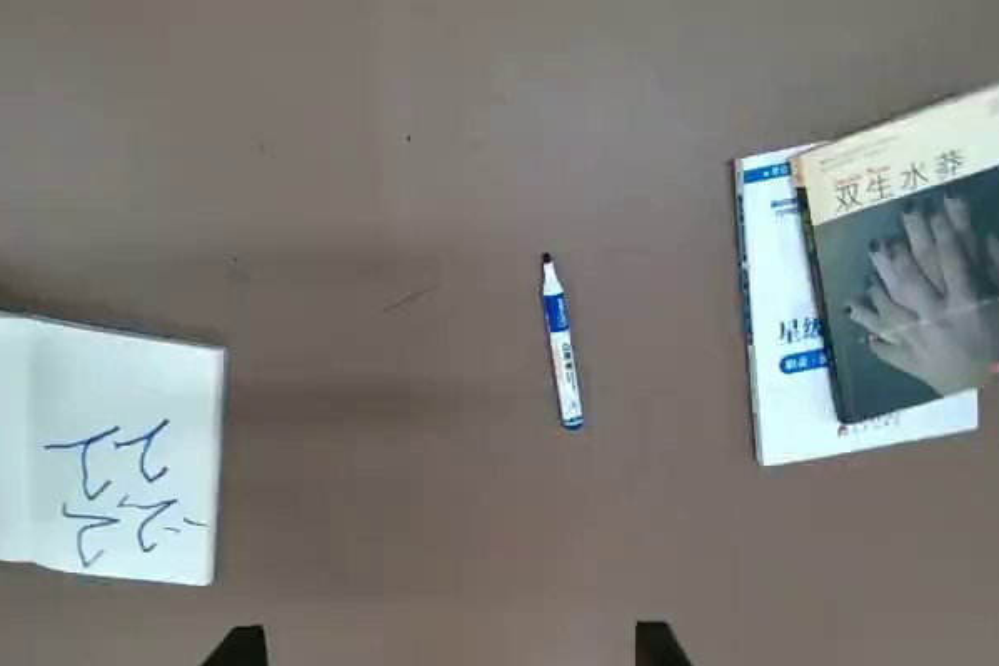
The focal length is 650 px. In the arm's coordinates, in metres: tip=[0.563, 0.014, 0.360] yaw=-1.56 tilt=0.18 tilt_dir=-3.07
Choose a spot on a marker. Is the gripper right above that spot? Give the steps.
Marker: pixel (566, 381)
Where the gripper would land: (477, 336)
Gap right in the picture ~ 0.068 m
Gap up in the picture ~ -0.033 m
Picture right, in the arm's axes = (cos(yaw), sin(yaw)) = (cos(-1.56), sin(-1.56)) = (0.011, -1.000)
Picture up, in the arm's axes = (-sin(yaw), cos(yaw)) = (1.000, 0.011)
Move = gap right * picture right + gap up * picture up = 0.068 * (0.011, -1.000) + (-0.033) * (1.000, 0.011) = (-0.032, -0.068) m
Target = tip + move = (0.563, 0.014) + (-0.032, -0.068) = (0.531, -0.054) m
Length of the move = sqrt((-0.032)**2 + (-0.068)**2) = 0.075 m
Lined up (within 0.02 m)? 0.075 >= 0.02, so no
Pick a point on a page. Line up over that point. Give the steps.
Page: pixel (129, 406)
Where the gripper would land: (477, 336)
Gap right in the picture ~ -0.273 m
Gap up in the picture ~ -0.050 m
Picture right, in the arm's axes = (cos(yaw), sin(yaw)) = (cos(-1.56), sin(-1.56)) = (0.011, -1.000)
Picture up, in the arm's axes = (-sin(yaw), cos(yaw)) = (1.000, 0.011)
Move = gap right * picture right + gap up * picture up = -0.273 * (0.011, -1.000) + (-0.050) * (1.000, 0.011) = (-0.053, 0.272) m
Target = tip + move = (0.563, 0.014) + (-0.053, 0.272) = (0.510, 0.286) m
Length of the move = sqrt((-0.053)**2 + 0.272**2) = 0.277 m
Already lined up (within 0.02 m)? 0.277 >= 0.02, so no
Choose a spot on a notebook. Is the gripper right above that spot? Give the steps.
Notebook: pixel (796, 424)
Where the gripper would land: (477, 336)
Gap right in the picture ~ 0.250 m
Gap up in the picture ~ -0.070 m
Picture right, in the arm's axes = (cos(yaw), sin(yaw)) = (cos(-1.56), sin(-1.56)) = (0.011, -1.000)
Picture up, in the arm's axes = (-sin(yaw), cos(yaw)) = (1.000, 0.011)
Move = gap right * picture right + gap up * picture up = 0.250 * (0.011, -1.000) + (-0.070) * (1.000, 0.011) = (-0.067, -0.251) m
Target = tip + move = (0.563, 0.014) + (-0.067, -0.251) = (0.496, -0.237) m
Length of the move = sqrt((-0.067)**2 + (-0.251)**2) = 0.260 m
Lined up (within 0.02 m)? 0.260 >= 0.02, so no
